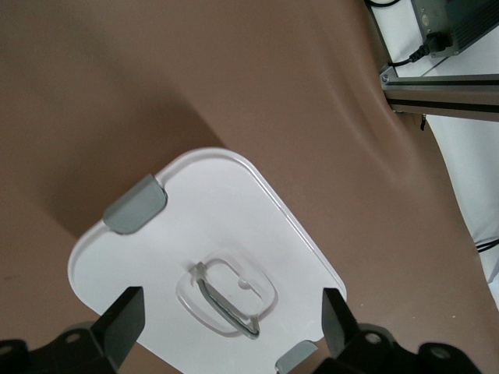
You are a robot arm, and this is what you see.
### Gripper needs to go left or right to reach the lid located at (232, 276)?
Left

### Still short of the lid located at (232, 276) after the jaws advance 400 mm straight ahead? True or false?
False

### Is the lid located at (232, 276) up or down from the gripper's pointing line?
Down

